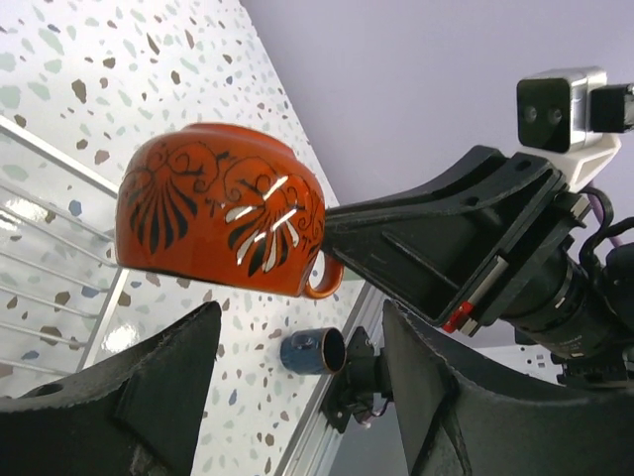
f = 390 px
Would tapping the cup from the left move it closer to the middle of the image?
Yes.
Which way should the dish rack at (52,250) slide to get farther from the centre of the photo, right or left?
Left.
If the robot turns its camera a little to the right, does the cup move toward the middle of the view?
No.
